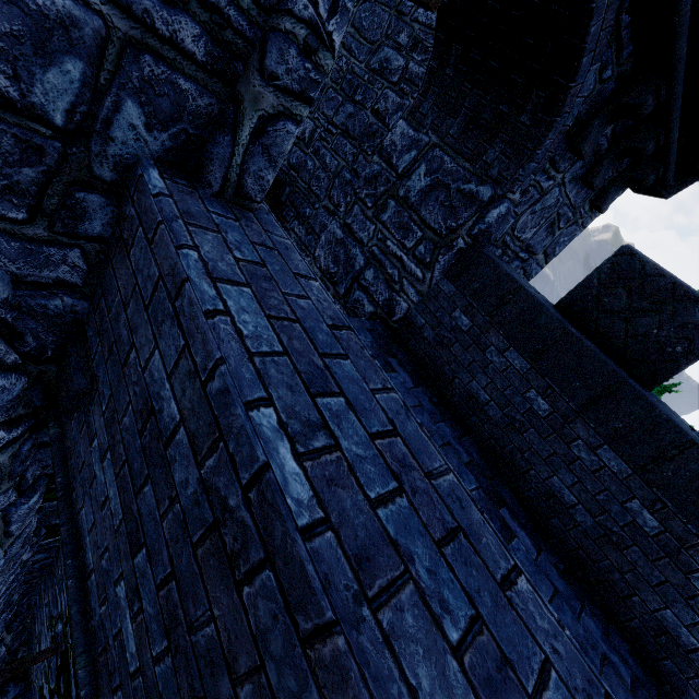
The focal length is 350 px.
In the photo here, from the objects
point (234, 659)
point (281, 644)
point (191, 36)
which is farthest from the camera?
point (191, 36)

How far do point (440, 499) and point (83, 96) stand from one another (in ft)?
8.54

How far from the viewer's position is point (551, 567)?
11.3 feet

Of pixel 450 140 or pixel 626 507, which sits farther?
pixel 450 140

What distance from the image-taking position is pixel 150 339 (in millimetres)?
1816

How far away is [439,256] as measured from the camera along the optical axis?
4.68 m

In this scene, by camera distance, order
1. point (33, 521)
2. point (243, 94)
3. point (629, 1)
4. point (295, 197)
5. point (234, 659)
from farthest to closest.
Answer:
point (295, 197)
point (33, 521)
point (629, 1)
point (243, 94)
point (234, 659)

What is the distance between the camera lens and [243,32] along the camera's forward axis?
1.90 meters

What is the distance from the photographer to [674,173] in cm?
553

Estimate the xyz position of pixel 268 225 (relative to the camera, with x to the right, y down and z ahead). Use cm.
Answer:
(-58, -89, 251)

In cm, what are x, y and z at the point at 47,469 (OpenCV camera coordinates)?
(-329, 130, 380)

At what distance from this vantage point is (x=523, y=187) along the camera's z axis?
4223 mm

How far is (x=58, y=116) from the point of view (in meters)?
1.78

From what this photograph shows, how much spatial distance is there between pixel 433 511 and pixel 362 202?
5.18m

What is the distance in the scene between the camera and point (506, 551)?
1.50 metres

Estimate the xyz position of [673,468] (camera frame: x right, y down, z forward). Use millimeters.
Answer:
(2912, 1066, 3143)

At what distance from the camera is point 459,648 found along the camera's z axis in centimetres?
104

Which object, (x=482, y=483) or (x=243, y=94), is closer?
(x=243, y=94)

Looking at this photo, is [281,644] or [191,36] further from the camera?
[191,36]

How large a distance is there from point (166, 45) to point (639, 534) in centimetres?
515

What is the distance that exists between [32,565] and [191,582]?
20.1 ft

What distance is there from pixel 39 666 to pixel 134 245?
810cm

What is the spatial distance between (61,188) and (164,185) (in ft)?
1.95
